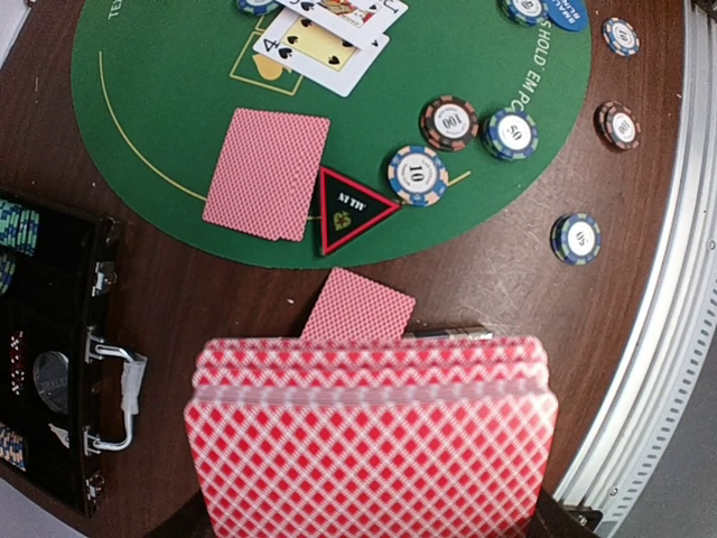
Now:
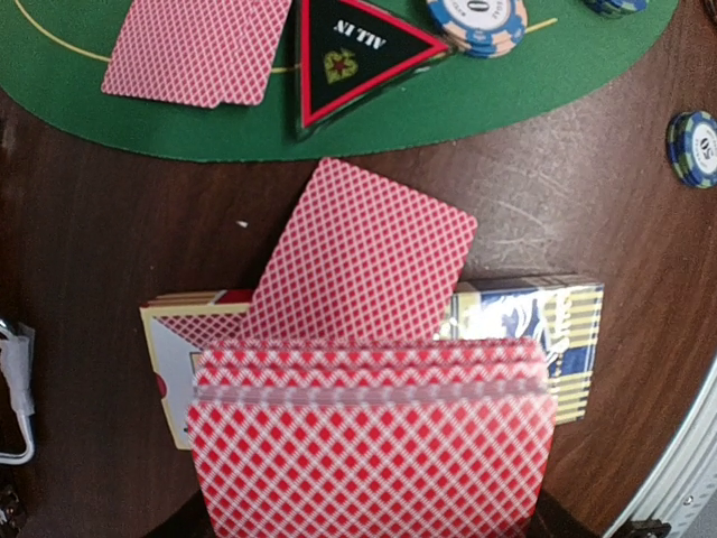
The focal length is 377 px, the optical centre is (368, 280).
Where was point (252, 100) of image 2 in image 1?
[296, 238]
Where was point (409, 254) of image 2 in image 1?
[383, 321]
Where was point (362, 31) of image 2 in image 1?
[353, 200]
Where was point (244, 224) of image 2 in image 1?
[292, 301]
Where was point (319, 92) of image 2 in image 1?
[332, 235]
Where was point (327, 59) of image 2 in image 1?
[335, 217]
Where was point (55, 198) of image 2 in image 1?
[170, 279]
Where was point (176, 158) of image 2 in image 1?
[253, 264]
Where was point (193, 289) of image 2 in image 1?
[261, 336]
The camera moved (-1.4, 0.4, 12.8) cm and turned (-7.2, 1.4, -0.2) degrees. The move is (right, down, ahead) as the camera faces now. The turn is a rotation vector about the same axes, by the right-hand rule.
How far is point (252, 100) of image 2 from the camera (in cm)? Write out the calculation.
In image 1: (296, 238)
Lens distortion: too large to triangulate
Depth by eye ≈ 11.9 cm
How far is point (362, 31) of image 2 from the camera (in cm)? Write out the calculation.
In image 1: (353, 200)
Lens distortion: too large to triangulate
Depth by eye ≈ 11.5 cm
